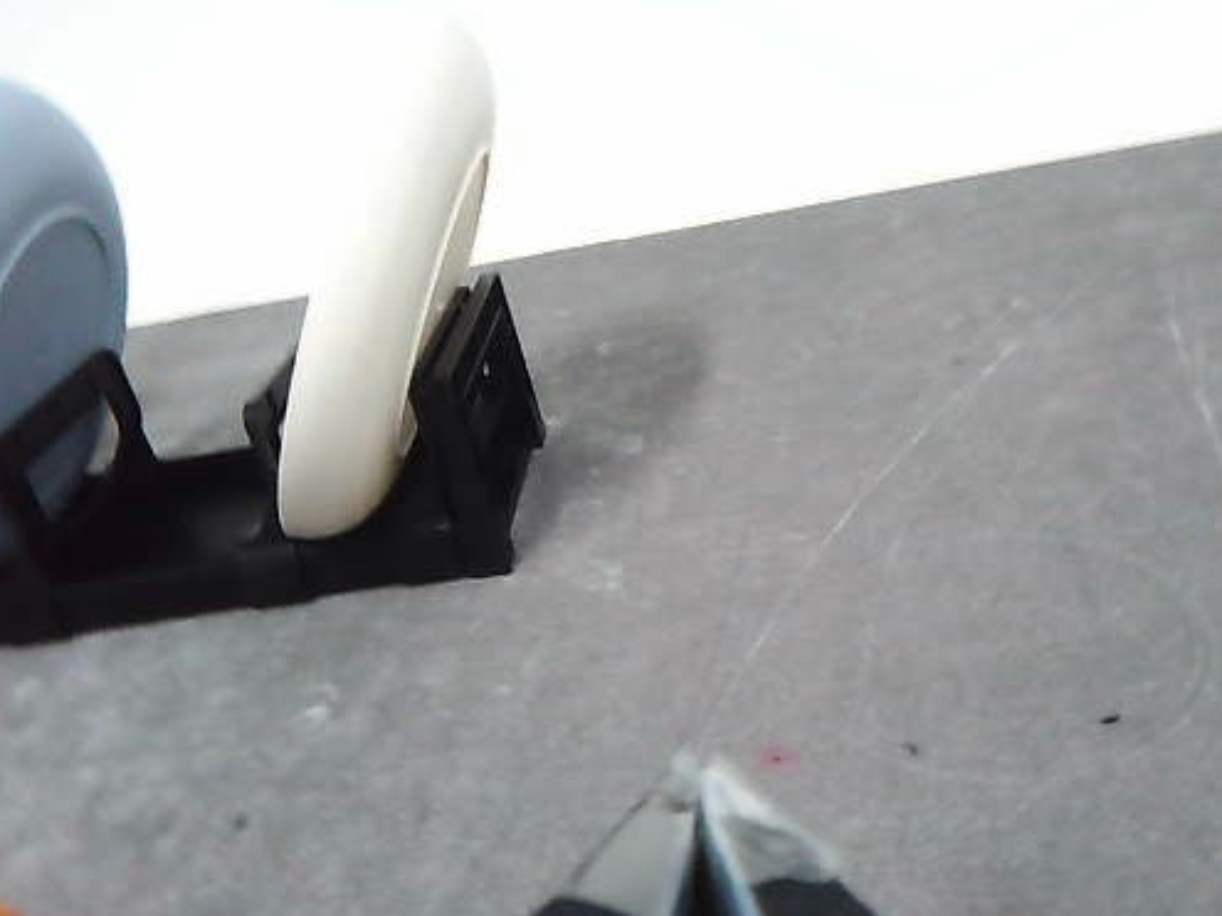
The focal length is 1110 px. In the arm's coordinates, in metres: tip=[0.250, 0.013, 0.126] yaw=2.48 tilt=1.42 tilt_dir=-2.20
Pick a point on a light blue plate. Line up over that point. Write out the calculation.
Light blue plate: pixel (8, 250)
Where the gripper would land: below the image
Gap right in the image ≈ -0.235 m
Gap up in the image ≈ 0.286 m
Image right, in the arm's axes = (cos(yaw), sin(yaw)) = (cos(2.48), sin(2.48)) = (-0.789, 0.614)
Image up, in the arm's axes = (-sin(yaw), cos(yaw)) = (-0.614, -0.789)
Move = gap right · image right + gap up · image up = -0.235 · (-0.789, 0.614) + 0.286 · (-0.614, -0.789) = (0.010, -0.370) m
Goal = tip + move = (0.250, 0.013) + (0.010, -0.370) = (0.260, -0.357) m
Length of the move = √(0.010² + (-0.370)²) = 0.370 m
Lined up before moving (within 0.02 m)? 0.370 ≥ 0.02, so no
